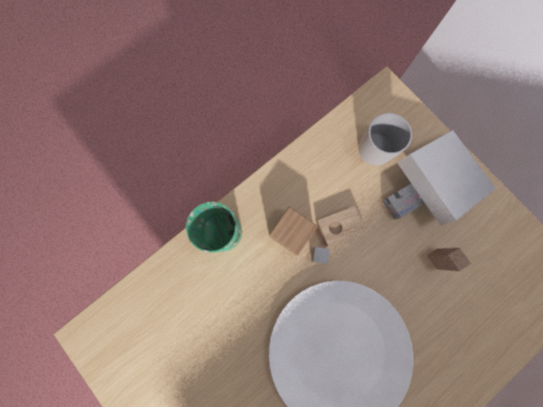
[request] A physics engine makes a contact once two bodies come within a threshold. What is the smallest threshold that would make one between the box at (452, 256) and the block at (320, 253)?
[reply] 19 centimeters
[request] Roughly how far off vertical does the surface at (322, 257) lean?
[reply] 90 deg
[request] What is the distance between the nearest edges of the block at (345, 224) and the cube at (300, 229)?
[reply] 1 centimeter
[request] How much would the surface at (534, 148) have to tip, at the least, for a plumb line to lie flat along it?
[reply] 0 deg
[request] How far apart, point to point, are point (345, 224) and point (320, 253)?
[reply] 7 centimeters
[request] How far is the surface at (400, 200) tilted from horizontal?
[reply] 0 deg
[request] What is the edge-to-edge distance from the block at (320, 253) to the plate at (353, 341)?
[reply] 3 centimeters
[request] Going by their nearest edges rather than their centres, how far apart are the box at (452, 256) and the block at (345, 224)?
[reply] 13 centimeters
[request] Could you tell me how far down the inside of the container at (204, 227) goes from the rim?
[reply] 11 centimeters
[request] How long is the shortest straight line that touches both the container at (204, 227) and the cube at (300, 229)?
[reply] 5 centimeters
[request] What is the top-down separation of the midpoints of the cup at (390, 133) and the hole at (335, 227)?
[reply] 19 centimeters
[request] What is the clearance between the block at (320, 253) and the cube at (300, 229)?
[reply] 2 centimeters
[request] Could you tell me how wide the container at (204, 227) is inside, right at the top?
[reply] 8 centimeters
